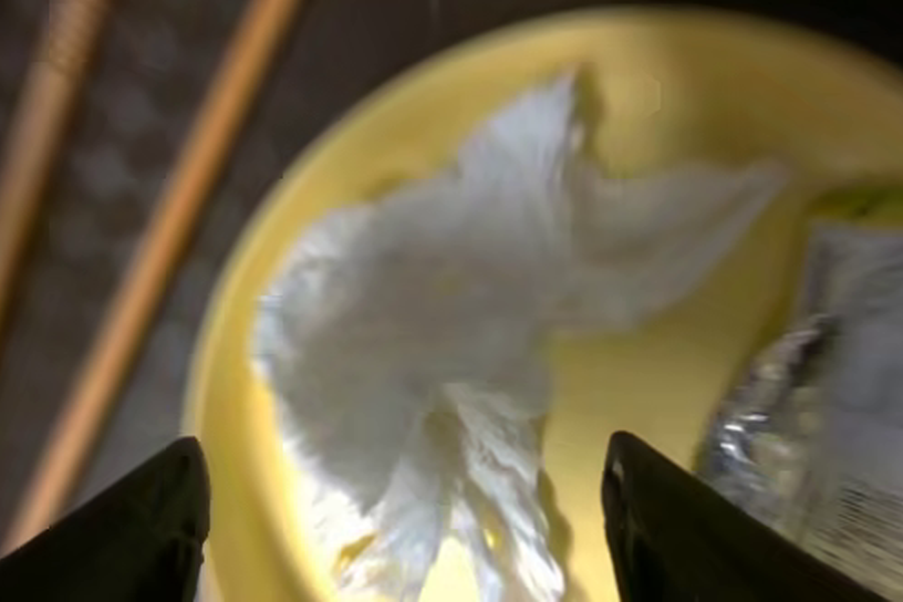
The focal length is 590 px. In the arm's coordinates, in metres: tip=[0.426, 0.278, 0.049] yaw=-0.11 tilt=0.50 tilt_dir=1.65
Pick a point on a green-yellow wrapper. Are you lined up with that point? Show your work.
Green-yellow wrapper: pixel (872, 384)
Going straight down, the gripper lands at: (414, 428)
Offset right in the picture: about 0.090 m
Offset up in the picture: about 0.015 m
Picture right, in the arm's axes = (cos(yaw), sin(yaw)) = (cos(-0.11), sin(-0.11)) = (0.994, -0.110)
Picture up, in the arm's axes = (-sin(yaw), cos(yaw)) = (0.110, 0.994)
Move = offset right * picture right + offset up * picture up = 0.090 * (0.994, -0.110) + 0.015 * (0.110, 0.994) = (0.091, 0.005) m
Goal = tip + move = (0.426, 0.278) + (0.091, 0.005) = (0.517, 0.283) m
Length of the move = sqrt(0.091^2 + 0.005^2) = 0.091 m
Lined up (within 0.02 m)? 0.091 >= 0.02, so no
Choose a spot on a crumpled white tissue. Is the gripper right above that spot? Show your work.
Crumpled white tissue: pixel (444, 311)
Going straight down, the gripper lands at: (414, 428)
Offset right in the picture: about 0.007 m
Offset up in the picture: about 0.028 m
Picture right, in the arm's axes = (cos(yaw), sin(yaw)) = (cos(-0.11), sin(-0.11)) = (0.994, -0.110)
Picture up, in the arm's axes = (-sin(yaw), cos(yaw)) = (0.110, 0.994)
Move = offset right * picture right + offset up * picture up = 0.007 * (0.994, -0.110) + 0.028 * (0.110, 0.994) = (0.010, 0.027) m
Goal = tip + move = (0.426, 0.278) + (0.010, 0.027) = (0.436, 0.305) m
Length of the move = sqrt(0.010^2 + 0.027^2) = 0.029 m
Lined up (within 0.02 m)? 0.029 >= 0.02, so no
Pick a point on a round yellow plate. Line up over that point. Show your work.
Round yellow plate: pixel (639, 400)
Going straight down, the gripper lands at: (414, 428)
Offset right in the picture: about 0.052 m
Offset up in the picture: about 0.008 m
Picture right, in the arm's axes = (cos(yaw), sin(yaw)) = (cos(-0.11), sin(-0.11)) = (0.994, -0.110)
Picture up, in the arm's axes = (-sin(yaw), cos(yaw)) = (0.110, 0.994)
Move = offset right * picture right + offset up * picture up = 0.052 * (0.994, -0.110) + 0.008 * (0.110, 0.994) = (0.053, 0.002) m
Goal = tip + move = (0.426, 0.278) + (0.053, 0.002) = (0.479, 0.280) m
Length of the move = sqrt(0.053^2 + 0.002^2) = 0.053 m
Lined up before moving (within 0.02 m)? 0.053 >= 0.02, so no
